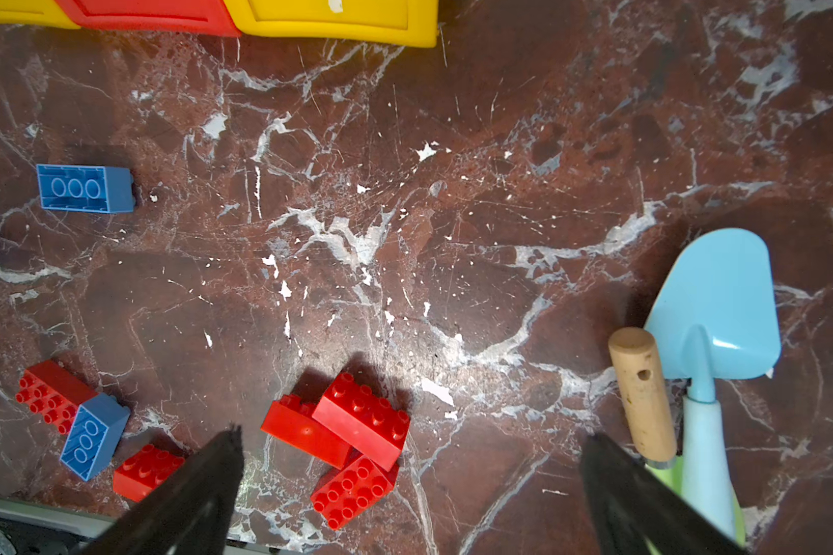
Operator: Seen from the wrist camera, if a straight sideways move brings the gripper against the blue brick @ [75, 189], which side of the blue brick @ [75, 189], left or right, gets touched?
Robot: right
Operator: To push the red lego @ [288, 422] away from the gripper, which side of it should your hand go on, left or right, as seen from the camera?
Robot: right
Operator: Were the photo reflected across its vertical midline, where would the red lego @ [288, 422] end up, left or right?
Robot: right
